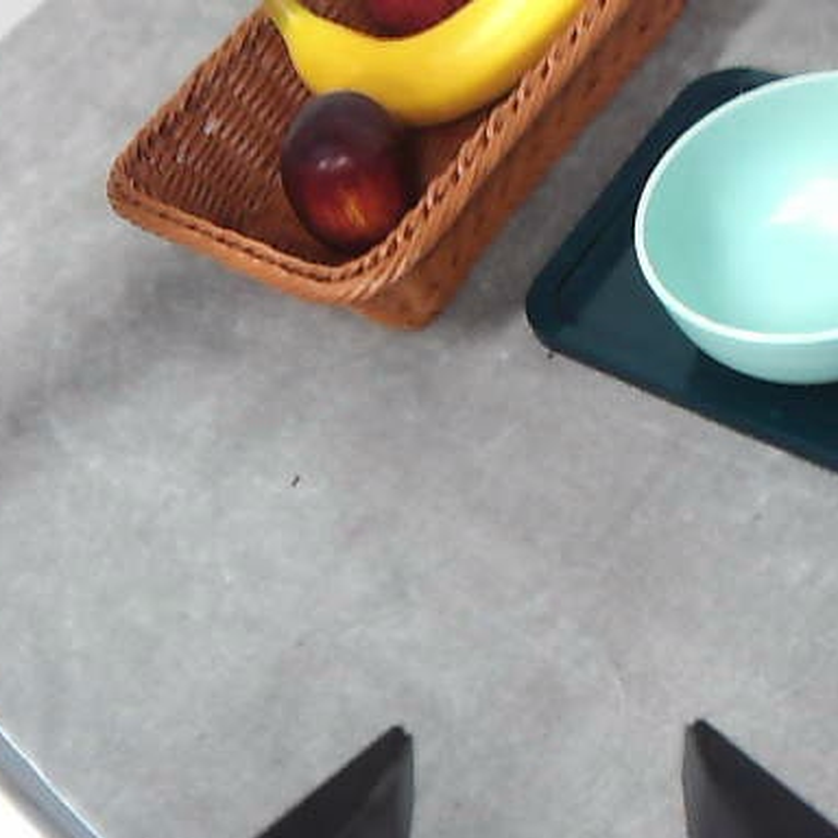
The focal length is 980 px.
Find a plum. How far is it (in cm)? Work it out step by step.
Position in the image: (345, 166)
Edge pixels: (303, 227), (388, 113)
Span in pixels = sqrt((388 - 303)**2 + (227 - 113)**2) = 142 px
True span ~ 6.2 cm
Distance = focal length * true span / span in pixels = 980 * 6.2 / 142 = 42.8 cm
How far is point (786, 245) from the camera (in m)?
0.39
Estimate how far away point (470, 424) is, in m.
0.41
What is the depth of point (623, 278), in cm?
42.2
